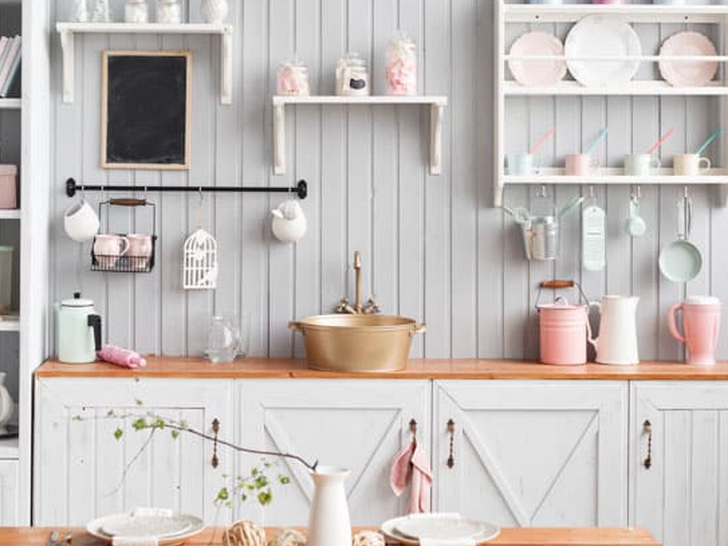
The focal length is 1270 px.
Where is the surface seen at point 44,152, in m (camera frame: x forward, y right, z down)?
(4.15, -1.06, -0.40)

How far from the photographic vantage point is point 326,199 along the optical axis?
14.1 ft

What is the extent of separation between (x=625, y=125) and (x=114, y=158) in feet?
5.68

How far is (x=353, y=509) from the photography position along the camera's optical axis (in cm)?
393

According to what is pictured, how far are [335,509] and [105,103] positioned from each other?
2.19 meters

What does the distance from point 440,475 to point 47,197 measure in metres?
1.60

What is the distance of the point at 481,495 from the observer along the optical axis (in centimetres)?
397

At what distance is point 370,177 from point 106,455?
127 cm

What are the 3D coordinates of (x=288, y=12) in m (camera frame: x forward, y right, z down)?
(4.25, -0.25, -0.88)

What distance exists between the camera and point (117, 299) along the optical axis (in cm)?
427

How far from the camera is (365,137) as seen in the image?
4.28 m

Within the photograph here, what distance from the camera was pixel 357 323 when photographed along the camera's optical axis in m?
4.19

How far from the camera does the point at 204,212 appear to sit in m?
4.27

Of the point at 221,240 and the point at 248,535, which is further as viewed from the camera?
the point at 221,240

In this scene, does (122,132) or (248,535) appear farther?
(122,132)

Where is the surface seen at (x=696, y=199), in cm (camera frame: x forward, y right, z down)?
(436, 113, -25)

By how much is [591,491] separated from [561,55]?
4.72 feet

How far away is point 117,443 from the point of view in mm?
3889

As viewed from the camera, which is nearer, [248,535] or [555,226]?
[248,535]

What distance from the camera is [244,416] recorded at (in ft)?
12.8

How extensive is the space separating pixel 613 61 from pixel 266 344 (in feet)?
4.90
